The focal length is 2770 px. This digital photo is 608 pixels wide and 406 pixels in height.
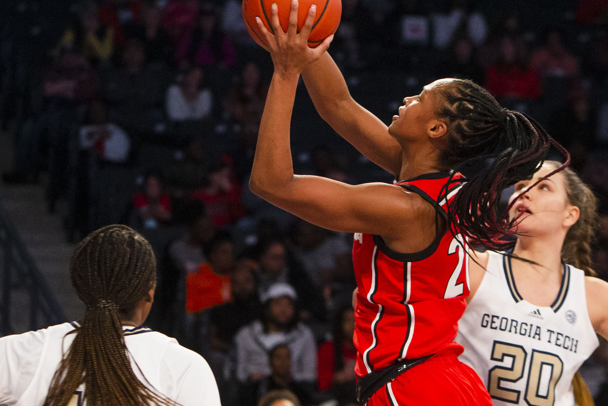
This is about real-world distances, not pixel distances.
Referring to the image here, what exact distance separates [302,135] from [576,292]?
1571cm

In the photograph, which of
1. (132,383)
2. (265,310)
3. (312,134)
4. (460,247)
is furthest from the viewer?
(312,134)

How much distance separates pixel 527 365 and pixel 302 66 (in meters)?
1.83

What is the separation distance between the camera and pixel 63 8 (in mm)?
27548

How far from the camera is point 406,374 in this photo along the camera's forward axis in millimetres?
7334

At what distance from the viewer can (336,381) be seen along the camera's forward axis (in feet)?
57.5

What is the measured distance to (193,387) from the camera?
6298 mm

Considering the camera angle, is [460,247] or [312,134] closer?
[460,247]

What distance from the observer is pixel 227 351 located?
1934 cm

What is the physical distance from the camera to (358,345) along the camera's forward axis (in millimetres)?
7479

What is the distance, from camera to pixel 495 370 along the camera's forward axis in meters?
8.45

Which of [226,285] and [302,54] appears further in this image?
[226,285]

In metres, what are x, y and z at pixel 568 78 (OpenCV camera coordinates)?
(2.49, -1.17, 26.12)

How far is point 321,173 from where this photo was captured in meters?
22.3

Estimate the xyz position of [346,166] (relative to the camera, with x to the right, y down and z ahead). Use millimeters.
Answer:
(350, -300, 22987)

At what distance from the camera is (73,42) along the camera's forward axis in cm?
2570

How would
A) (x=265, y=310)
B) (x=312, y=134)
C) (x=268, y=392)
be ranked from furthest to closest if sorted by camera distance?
(x=312, y=134), (x=265, y=310), (x=268, y=392)

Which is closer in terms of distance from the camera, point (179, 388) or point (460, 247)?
point (179, 388)

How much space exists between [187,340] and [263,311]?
0.87 meters

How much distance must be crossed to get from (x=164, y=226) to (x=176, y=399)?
618 inches

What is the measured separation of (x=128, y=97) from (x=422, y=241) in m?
18.0

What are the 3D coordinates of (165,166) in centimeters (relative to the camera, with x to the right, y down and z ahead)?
(-117, -31, 2338)

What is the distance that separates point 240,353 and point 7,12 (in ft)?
31.4
